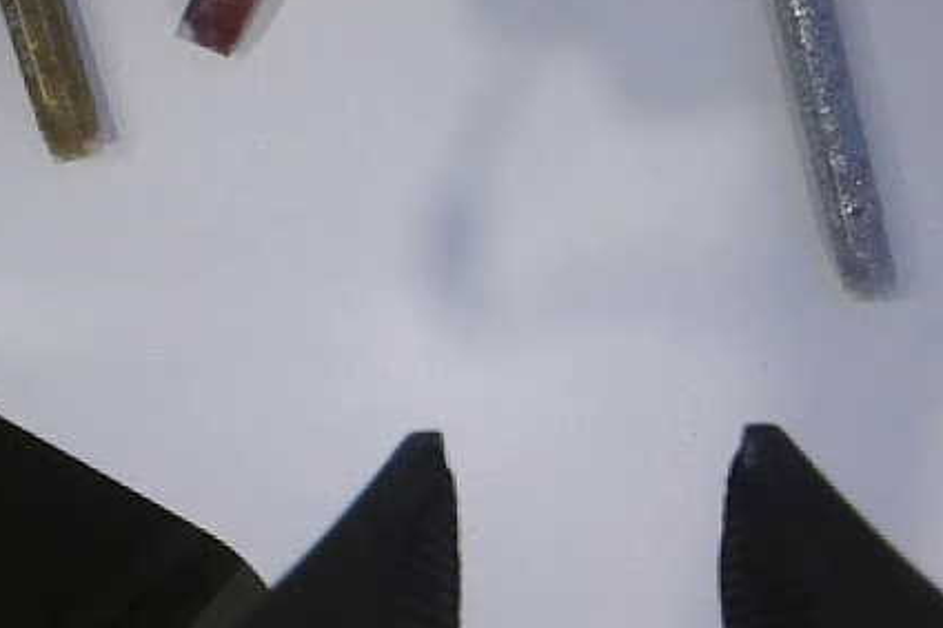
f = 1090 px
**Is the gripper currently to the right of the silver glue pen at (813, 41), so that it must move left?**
no

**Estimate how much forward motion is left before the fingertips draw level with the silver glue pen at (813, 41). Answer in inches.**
7 inches along the approach axis.

